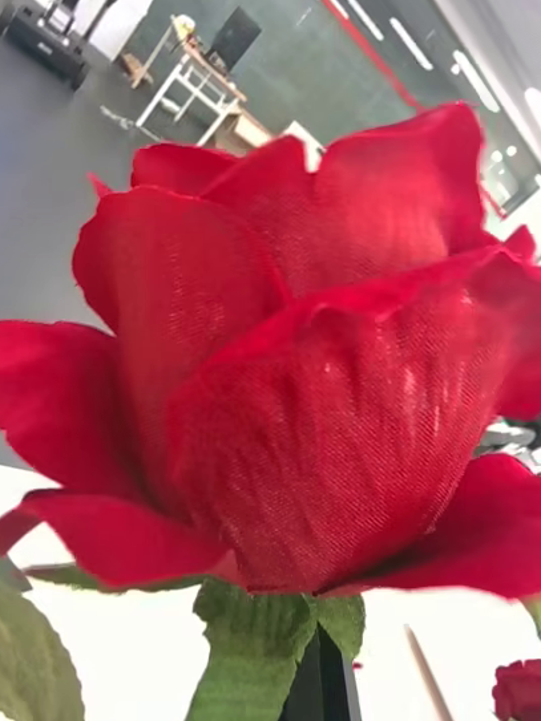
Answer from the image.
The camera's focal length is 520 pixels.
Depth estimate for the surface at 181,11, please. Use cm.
326
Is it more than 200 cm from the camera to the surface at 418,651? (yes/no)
No.
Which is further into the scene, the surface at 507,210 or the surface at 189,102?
surface at 507,210
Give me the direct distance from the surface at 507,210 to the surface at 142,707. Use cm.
545
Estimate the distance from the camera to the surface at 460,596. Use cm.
92
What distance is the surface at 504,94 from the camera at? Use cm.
431
